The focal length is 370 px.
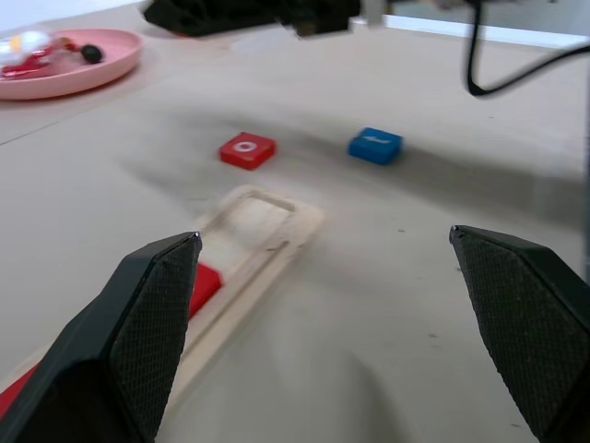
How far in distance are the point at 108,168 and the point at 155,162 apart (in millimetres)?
32

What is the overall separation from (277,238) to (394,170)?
105mm

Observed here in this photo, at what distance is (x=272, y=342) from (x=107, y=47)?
44.6 cm

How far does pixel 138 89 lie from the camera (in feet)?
1.207

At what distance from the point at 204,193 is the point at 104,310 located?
174mm

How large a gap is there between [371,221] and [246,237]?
71 millimetres

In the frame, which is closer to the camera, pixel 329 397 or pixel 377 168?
pixel 329 397

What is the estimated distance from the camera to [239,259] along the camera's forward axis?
0.184m

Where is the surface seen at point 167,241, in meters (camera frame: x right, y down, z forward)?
(-0.032, 0.005, 0.090)

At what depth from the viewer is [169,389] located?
0.255 feet

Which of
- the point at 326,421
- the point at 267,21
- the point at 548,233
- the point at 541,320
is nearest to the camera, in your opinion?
the point at 541,320

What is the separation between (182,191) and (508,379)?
0.202 meters

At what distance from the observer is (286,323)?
0.158m

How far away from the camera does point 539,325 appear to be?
67 millimetres

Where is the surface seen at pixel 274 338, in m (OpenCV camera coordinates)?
(-0.009, 0.049, 0.153)

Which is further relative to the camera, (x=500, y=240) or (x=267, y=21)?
(x=267, y=21)

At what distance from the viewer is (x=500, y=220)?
0.684ft

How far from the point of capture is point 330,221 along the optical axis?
210 millimetres

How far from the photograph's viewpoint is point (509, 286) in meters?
0.076

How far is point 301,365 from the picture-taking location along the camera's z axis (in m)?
0.143

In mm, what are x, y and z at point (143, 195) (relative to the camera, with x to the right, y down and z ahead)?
(-96, -16, 229)

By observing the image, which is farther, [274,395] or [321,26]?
[321,26]

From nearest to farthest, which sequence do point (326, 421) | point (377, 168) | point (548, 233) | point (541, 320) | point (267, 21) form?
1. point (541, 320)
2. point (326, 421)
3. point (267, 21)
4. point (548, 233)
5. point (377, 168)
